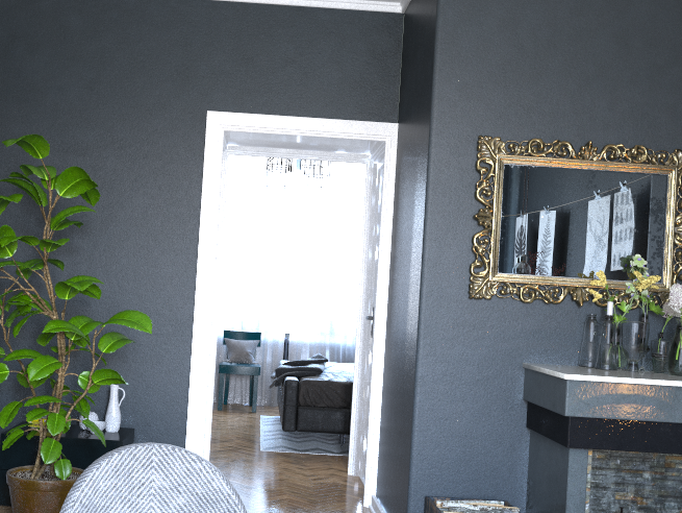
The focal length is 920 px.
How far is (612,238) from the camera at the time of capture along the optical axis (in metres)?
4.47

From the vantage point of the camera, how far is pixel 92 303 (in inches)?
212

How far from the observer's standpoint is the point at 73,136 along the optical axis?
540cm

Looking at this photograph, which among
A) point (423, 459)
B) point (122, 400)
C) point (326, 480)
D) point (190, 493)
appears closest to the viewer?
point (190, 493)

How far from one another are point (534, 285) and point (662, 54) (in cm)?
127

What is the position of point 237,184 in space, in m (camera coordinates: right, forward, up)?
(-1.13, 10.03, 0.79)

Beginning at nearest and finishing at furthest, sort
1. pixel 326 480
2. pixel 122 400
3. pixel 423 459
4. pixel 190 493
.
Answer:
1. pixel 190 493
2. pixel 423 459
3. pixel 122 400
4. pixel 326 480

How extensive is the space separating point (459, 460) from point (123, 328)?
2.17m

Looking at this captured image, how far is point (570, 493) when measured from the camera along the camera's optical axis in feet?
12.7

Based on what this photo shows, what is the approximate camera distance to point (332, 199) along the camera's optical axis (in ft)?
33.2

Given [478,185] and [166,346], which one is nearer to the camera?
[478,185]

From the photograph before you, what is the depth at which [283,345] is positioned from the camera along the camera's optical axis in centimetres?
1002

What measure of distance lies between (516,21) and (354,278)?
574cm

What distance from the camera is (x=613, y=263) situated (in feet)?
14.6

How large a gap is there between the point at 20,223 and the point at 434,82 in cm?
259

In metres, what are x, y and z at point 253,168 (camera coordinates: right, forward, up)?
(-0.95, 10.01, 0.96)

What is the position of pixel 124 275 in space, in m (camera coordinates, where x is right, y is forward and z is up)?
(-1.28, 5.40, -0.11)

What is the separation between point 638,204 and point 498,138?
0.74 meters

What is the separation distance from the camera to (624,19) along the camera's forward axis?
179 inches

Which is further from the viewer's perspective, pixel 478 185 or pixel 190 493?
pixel 478 185

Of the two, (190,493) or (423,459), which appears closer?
(190,493)

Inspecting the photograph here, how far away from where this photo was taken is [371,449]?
546cm

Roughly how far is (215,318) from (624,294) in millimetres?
2923
